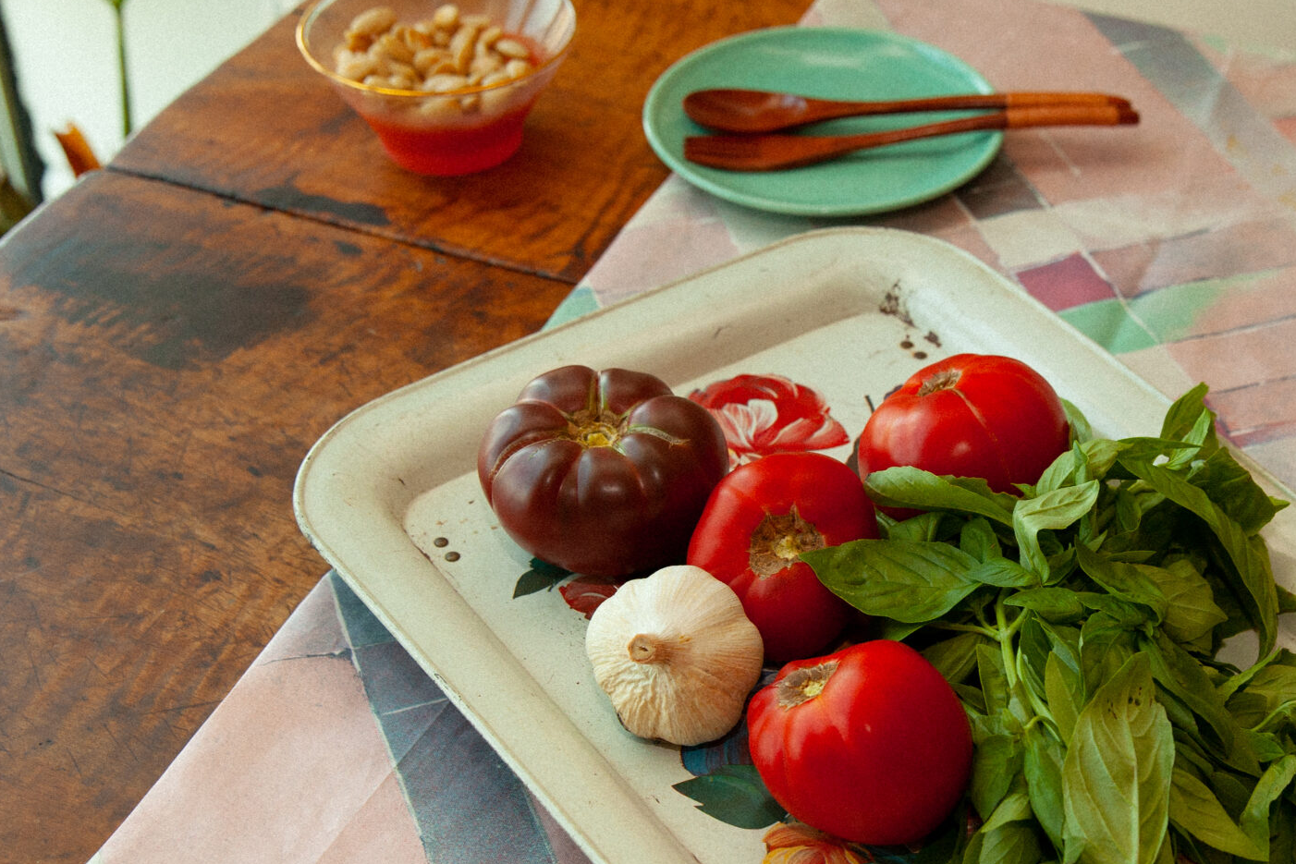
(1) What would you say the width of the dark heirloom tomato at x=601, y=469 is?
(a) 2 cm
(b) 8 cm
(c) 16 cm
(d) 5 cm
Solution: b
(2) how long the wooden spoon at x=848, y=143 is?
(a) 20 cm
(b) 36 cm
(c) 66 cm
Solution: a
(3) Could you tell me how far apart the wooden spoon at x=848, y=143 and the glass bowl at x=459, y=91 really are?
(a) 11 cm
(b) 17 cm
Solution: b
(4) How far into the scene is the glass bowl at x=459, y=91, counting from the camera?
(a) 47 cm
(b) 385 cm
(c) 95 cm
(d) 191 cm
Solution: c
